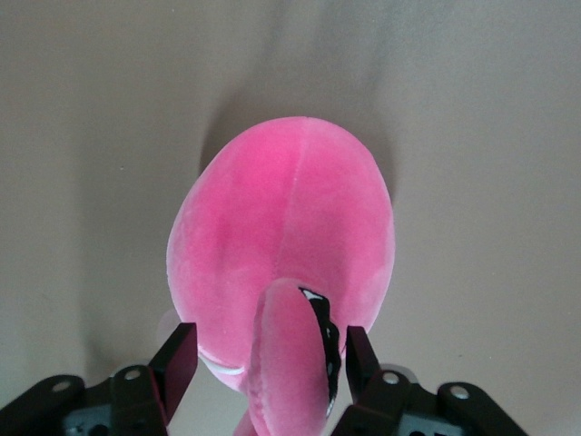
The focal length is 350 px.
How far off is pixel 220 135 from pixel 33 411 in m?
0.220

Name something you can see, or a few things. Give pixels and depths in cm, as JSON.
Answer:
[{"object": "pink toy", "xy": [282, 228], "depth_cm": 16.9}]

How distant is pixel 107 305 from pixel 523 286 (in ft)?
1.316

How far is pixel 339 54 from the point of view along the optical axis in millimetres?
243

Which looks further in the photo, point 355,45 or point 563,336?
point 563,336

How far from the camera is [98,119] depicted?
0.288 metres

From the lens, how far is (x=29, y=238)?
0.349 m

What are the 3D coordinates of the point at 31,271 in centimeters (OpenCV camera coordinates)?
(-27.6, 5.2, 36.7)

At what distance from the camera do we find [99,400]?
0.109 m

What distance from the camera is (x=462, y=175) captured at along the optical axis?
265 mm

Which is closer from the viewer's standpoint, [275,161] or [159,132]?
[275,161]

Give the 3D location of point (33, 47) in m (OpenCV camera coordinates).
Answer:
(-0.202, -0.135, 0.271)

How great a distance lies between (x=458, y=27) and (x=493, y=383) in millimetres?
318

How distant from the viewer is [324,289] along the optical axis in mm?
163

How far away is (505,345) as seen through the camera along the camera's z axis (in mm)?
321

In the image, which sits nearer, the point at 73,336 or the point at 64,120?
the point at 64,120

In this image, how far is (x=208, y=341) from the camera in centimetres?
17.9

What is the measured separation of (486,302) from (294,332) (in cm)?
24.8
